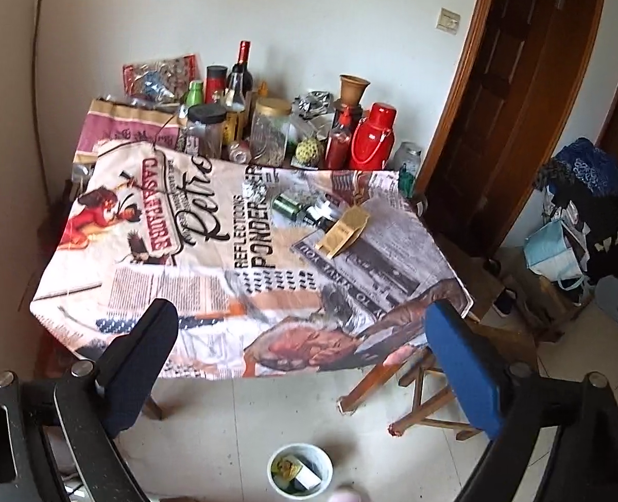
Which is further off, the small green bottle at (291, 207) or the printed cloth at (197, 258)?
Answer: small green bottle
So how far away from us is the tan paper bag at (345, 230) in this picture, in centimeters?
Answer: 59
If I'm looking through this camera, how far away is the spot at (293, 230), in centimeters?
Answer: 62
